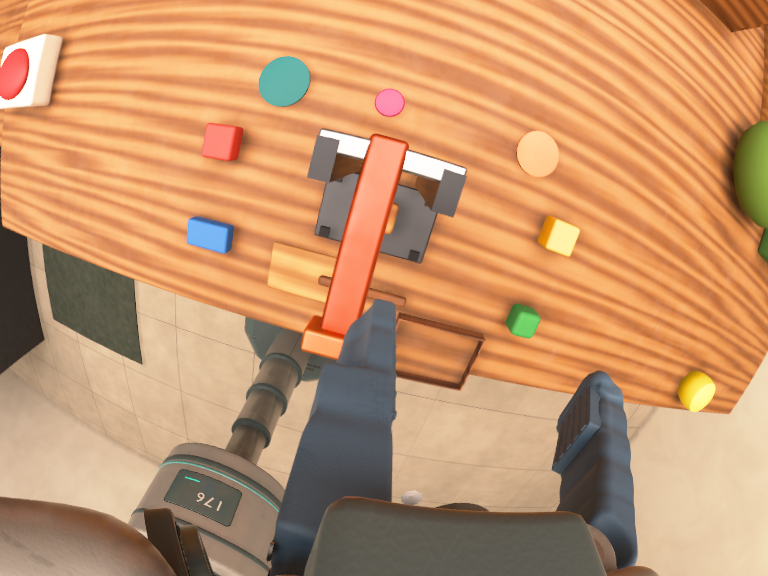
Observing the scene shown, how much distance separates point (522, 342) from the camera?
0.64 meters

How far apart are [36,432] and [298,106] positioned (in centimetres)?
373.9

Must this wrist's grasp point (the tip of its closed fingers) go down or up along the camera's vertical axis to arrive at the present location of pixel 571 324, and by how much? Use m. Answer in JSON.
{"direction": "down", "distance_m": 0.054}

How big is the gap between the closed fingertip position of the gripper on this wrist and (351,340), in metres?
0.03

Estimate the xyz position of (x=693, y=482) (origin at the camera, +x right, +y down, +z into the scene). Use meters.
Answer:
(1.919, 1.206, 1.203)

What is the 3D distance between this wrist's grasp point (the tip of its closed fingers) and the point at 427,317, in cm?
47.9

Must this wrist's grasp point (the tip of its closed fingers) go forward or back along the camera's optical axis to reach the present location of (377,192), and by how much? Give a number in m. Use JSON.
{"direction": "forward", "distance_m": 0.120}

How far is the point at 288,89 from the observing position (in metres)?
0.47

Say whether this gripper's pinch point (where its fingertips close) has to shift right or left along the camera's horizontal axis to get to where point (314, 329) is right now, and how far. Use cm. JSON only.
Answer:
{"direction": "left", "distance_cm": 6.2}

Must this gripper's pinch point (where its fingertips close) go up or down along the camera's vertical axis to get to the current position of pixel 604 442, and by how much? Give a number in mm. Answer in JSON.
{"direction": "down", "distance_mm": 31}

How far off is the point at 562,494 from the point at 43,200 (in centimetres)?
110.1

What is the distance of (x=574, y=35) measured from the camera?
1.341 feet

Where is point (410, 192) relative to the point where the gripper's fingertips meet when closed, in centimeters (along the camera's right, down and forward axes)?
(4.1, -17.4, 37.5)

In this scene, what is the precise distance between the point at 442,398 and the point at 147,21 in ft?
6.30

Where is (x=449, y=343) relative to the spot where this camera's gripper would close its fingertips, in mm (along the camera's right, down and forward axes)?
(124, 86, 486)

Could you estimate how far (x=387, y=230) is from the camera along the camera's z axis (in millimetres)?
522

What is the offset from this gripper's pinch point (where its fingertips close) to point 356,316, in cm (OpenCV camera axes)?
(-2.6, 0.4, 14.2)

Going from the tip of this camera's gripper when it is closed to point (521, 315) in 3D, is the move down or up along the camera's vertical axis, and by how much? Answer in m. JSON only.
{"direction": "down", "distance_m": 0.028}

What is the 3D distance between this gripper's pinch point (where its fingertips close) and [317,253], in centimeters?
44.8

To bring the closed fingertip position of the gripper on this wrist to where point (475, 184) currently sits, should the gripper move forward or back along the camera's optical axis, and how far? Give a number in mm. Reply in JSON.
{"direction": "forward", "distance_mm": 377}
